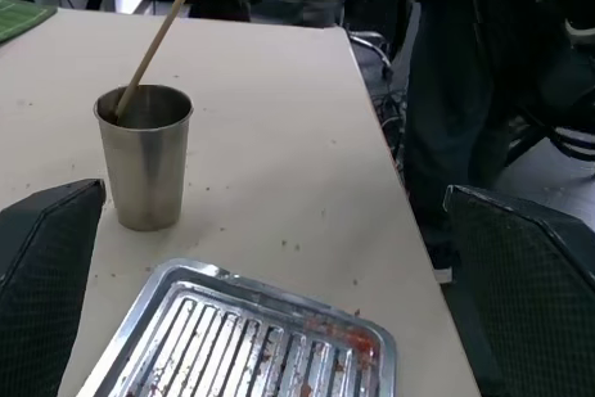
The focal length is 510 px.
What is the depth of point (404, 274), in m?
0.32
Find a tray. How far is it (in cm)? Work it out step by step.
Pixel: (243, 375)
Edges: (95, 367), (393, 367)
Size in the image = 393 - 95 = 298 px
Real size ~ 14.6 cm
Depth = focal length * real size / size in the image = 510 * 14.6 / 298 = 25.0 cm
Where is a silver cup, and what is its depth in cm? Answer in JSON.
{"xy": [145, 148], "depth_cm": 30.2}
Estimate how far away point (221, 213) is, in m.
0.36
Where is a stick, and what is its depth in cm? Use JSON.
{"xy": [129, 93], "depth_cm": 32.7}
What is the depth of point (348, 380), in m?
0.25
